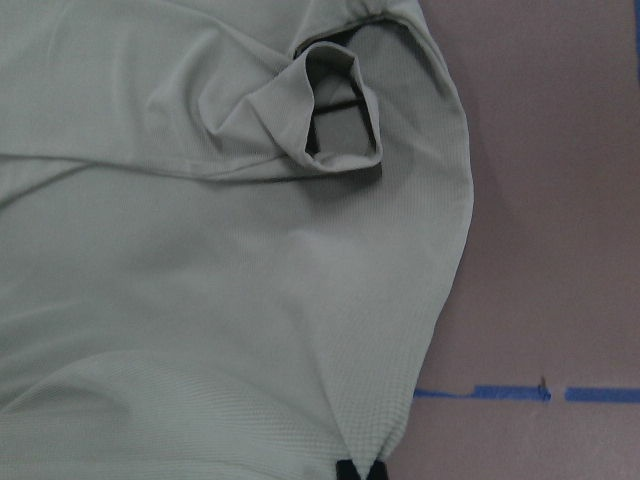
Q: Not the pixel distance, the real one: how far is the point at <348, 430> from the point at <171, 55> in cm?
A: Approximately 35.4 cm.
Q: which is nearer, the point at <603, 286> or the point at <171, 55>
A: The point at <603, 286>.
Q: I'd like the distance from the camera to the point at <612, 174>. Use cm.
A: Approximately 30.4 cm.
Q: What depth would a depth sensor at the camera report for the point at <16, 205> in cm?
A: Approximately 46.9 cm.
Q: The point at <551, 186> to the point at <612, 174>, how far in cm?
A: Approximately 3.7 cm.
